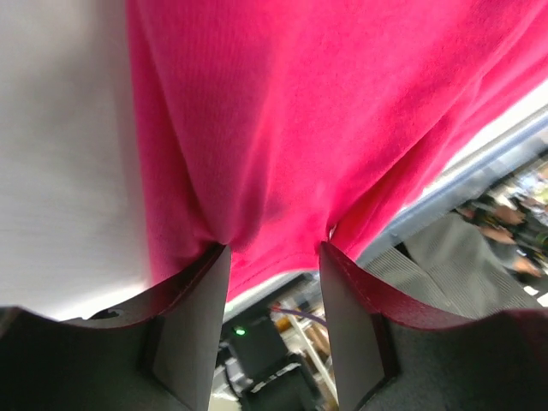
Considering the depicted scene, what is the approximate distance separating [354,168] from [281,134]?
5.5 cm

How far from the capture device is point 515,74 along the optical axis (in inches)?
5.90

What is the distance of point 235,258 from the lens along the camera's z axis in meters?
0.161

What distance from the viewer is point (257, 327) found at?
395 millimetres

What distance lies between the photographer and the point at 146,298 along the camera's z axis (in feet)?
0.282

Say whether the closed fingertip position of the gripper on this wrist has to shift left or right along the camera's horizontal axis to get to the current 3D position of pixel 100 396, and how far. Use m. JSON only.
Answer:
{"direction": "left", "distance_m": 0.024}

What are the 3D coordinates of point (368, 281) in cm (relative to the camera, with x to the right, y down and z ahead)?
(2.9, 1.9, 9.6)

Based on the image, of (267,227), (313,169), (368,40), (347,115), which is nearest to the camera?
(368,40)

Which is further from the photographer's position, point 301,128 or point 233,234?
point 233,234

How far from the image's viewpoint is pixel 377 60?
98 millimetres

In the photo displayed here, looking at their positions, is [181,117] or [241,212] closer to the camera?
[181,117]

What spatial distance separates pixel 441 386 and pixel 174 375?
0.055 metres

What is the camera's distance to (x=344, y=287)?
0.310ft

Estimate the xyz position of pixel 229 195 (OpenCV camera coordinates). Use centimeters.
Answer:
(-1.3, -0.7, 11.4)

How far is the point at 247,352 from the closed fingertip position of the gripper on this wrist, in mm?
269

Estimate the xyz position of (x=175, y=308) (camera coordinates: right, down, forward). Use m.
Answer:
(-0.021, 0.021, 0.077)

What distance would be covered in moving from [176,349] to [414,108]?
119mm

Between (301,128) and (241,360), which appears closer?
(301,128)

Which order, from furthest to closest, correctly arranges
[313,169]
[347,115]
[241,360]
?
[241,360], [313,169], [347,115]

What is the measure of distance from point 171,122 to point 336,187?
9.5cm

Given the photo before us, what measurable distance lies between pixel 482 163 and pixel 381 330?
413 mm

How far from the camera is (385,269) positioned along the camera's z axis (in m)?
0.997

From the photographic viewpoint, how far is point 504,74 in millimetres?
145

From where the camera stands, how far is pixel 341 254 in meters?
0.124

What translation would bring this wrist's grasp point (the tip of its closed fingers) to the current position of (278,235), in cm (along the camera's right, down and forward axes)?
(0.7, -0.8, 2.0)

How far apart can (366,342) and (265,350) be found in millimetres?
338

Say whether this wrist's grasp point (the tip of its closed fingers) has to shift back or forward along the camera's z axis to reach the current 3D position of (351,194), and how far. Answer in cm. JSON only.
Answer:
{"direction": "forward", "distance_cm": 2.3}
